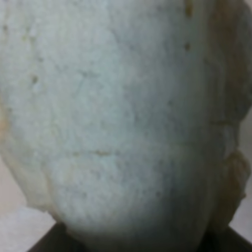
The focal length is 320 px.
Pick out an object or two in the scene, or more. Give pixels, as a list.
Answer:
- loaf (118, 104)

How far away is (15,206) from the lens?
24.0 centimetres

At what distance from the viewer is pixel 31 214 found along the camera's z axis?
0.245 meters

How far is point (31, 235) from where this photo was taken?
0.253 meters

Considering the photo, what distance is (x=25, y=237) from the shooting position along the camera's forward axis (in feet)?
0.833

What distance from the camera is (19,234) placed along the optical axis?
25.3 centimetres

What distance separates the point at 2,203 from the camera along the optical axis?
0.237m
